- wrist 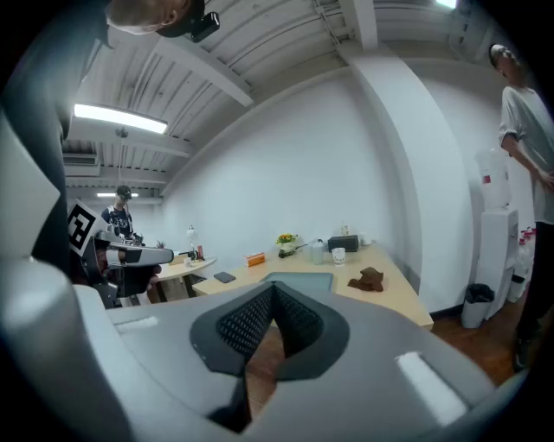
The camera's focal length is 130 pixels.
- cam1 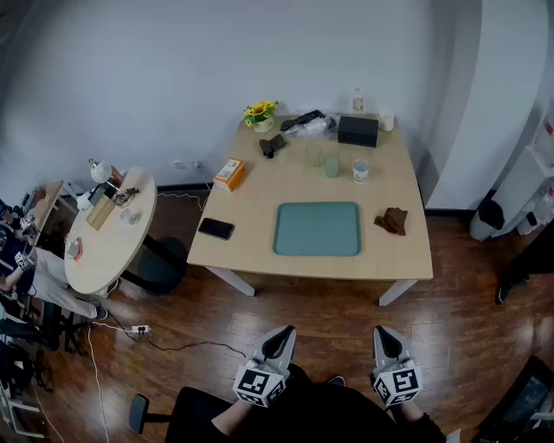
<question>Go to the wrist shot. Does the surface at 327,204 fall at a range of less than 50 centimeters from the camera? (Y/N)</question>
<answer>N</answer>
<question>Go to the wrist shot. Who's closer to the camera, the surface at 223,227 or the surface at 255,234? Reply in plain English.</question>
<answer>The surface at 255,234 sits closer.</answer>
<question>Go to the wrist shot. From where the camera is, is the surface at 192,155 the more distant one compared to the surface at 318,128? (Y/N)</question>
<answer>Y</answer>
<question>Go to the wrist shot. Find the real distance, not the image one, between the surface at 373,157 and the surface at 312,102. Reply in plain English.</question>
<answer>That's roughly 85 centimeters.</answer>
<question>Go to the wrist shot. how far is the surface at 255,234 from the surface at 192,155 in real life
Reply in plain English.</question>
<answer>approx 197 centimeters</answer>
